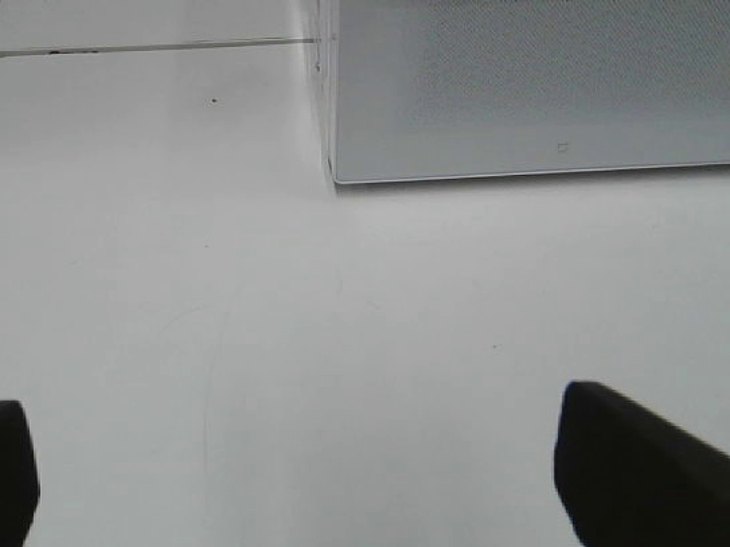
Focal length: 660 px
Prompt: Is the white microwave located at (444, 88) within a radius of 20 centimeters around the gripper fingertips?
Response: No.

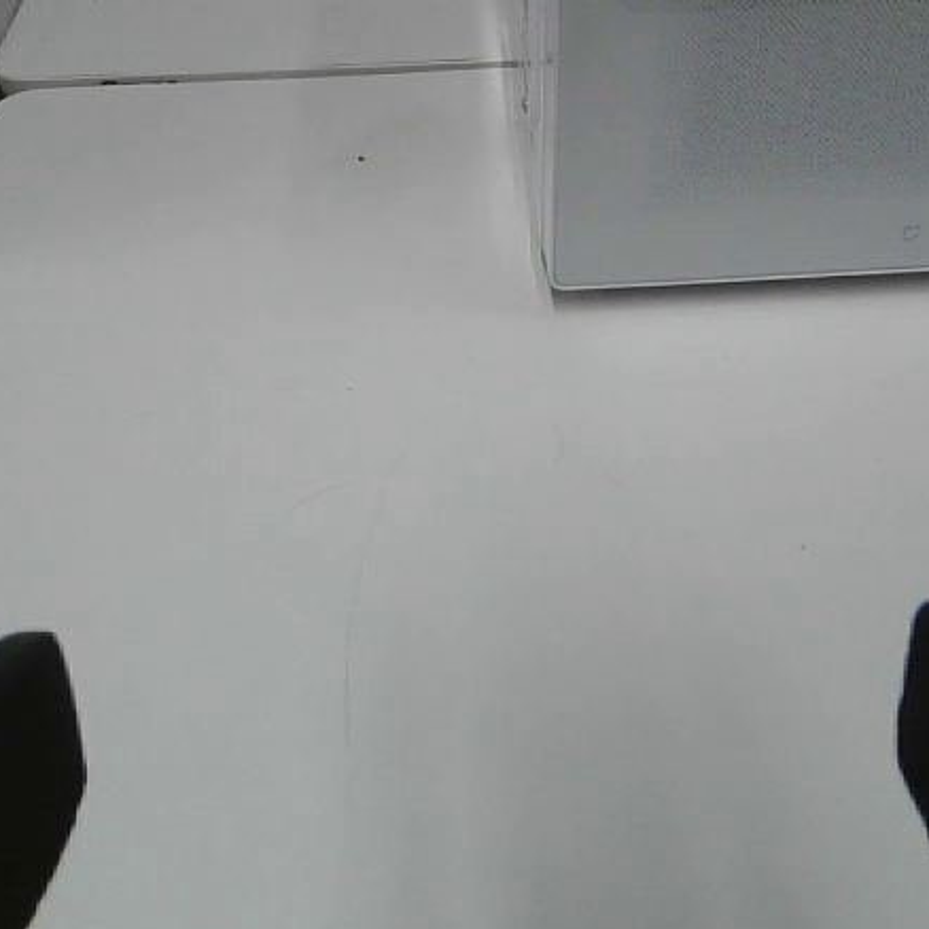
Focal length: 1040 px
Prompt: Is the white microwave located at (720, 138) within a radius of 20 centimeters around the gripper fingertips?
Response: No.

